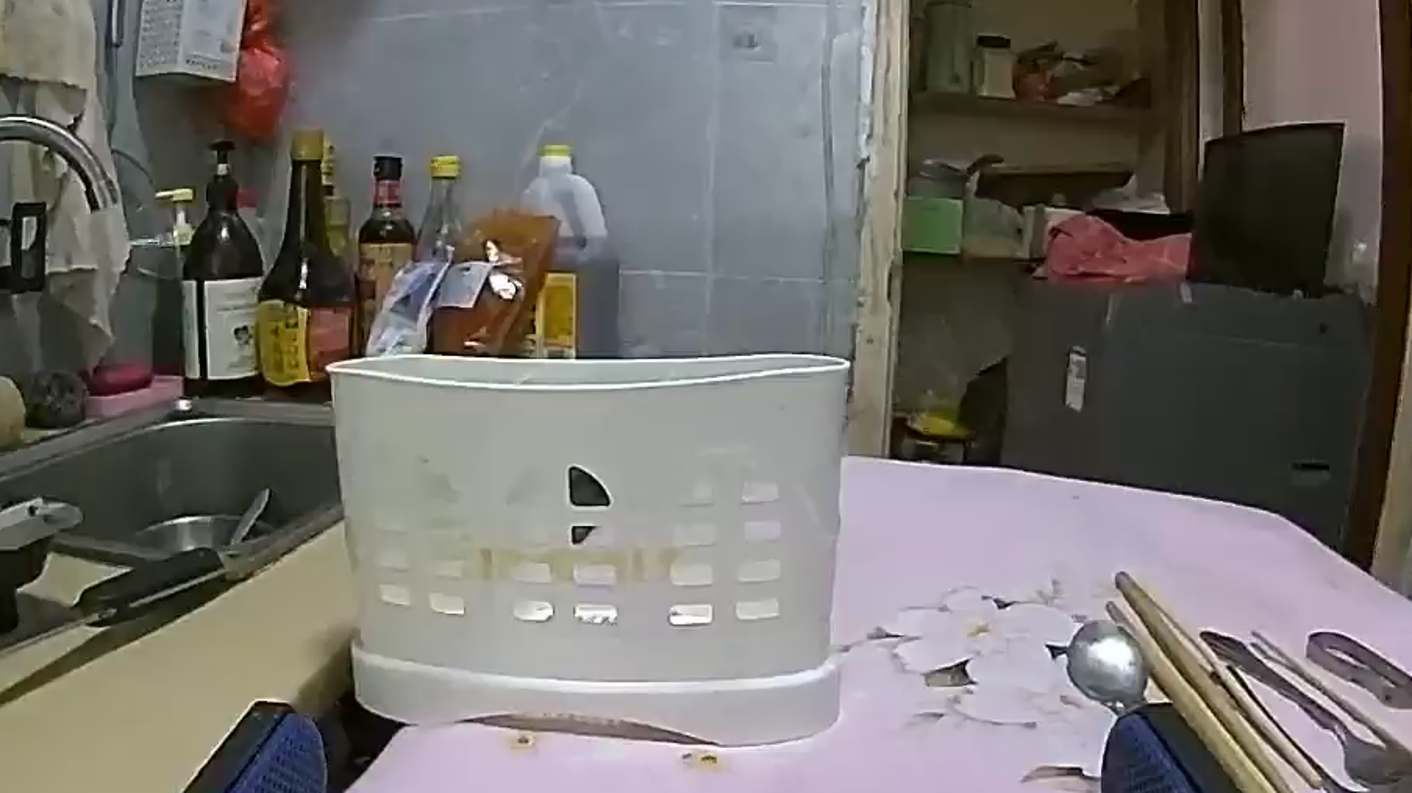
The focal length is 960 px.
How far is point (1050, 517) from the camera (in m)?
0.581
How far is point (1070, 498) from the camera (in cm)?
62.3
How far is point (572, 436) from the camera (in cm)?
30.7
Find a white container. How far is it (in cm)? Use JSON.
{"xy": [572, 542], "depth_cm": 31.5}
